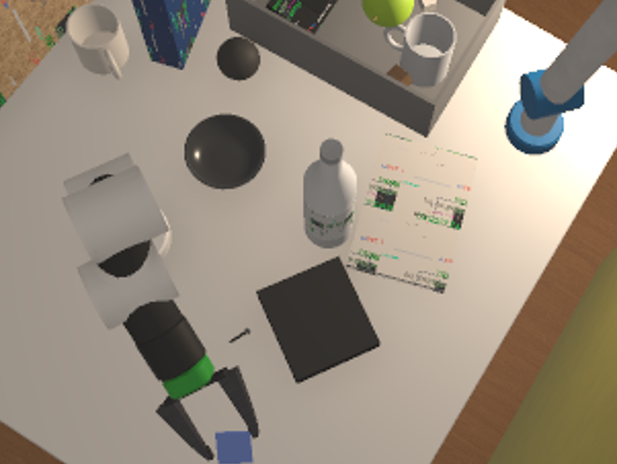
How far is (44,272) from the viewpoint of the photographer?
1528 millimetres

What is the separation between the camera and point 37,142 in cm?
159.7

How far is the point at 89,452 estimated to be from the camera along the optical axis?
1441mm

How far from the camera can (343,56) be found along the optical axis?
4.973 ft

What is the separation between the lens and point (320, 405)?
1459 mm

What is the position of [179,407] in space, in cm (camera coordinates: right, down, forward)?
(-16.4, 22.5, 127.1)

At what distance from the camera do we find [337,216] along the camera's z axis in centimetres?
140.1

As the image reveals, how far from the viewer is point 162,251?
1507 millimetres

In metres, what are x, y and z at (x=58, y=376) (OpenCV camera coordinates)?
(-0.365, 0.212, 1.477)

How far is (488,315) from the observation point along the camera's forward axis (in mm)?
1502

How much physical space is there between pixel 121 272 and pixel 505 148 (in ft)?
2.308

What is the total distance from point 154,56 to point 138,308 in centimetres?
56.4

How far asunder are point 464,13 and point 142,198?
2.537 feet

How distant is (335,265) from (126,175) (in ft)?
1.432

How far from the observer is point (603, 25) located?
1.166 meters

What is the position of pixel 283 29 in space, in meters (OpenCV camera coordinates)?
(-0.038, -0.318, 1.552)
